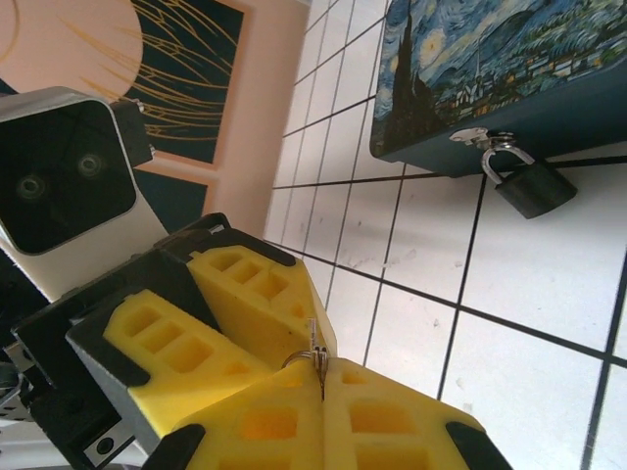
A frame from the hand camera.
<question>Of the dark padlock at (534, 188) or the key at (313, 348), which would a left-moving sweep hit last?</question>
<answer>the key</answer>
<question>Zoomed in at the bottom of this image and scrolling up, which of the key at (313, 348) or the dark padlock at (534, 188) comes into view first?</question>
<answer>the key</answer>
<question>Towing the key at (313, 348) and the dark padlock at (534, 188) away from the lens together, is the dark padlock at (534, 188) the trailing one?</question>
<answer>no</answer>
<question>To wedge a folded napkin into the gap between the key at (313, 348) and the dark padlock at (534, 188), which side of the dark padlock at (534, 188) should it go against, from the camera's view: left or right?</question>
<answer>left</answer>
<question>Which of the dark padlock at (534, 188) or the key at (313, 348) would a wiper moving upward from the image's bottom border reach sooner?</question>
<answer>the key</answer>
